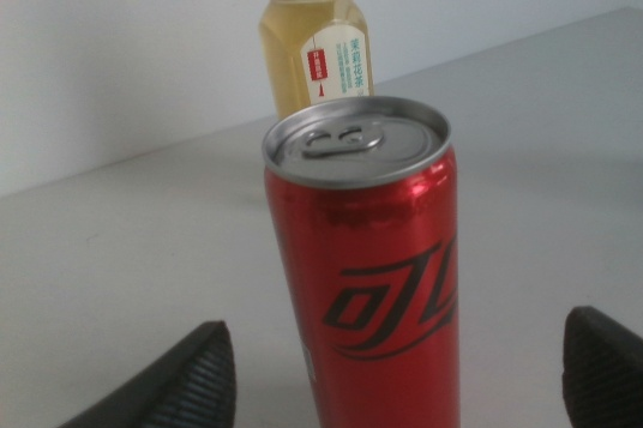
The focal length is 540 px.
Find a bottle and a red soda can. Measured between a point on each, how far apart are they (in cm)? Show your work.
Bottle: at (313, 30), depth ≈ 32.3 cm
Red soda can: at (361, 160), depth ≈ 14.6 cm
Gap across the image ≈ 10.1 cm
Depth gap = 32.3 − 14.6 = 17.7 cm
Total distance = √(gap across the image² + depth gap²) = √(10.1² + 17.7²) = 20.4 cm
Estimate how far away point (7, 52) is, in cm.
41.8
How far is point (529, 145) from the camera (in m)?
0.454
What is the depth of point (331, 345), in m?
0.167
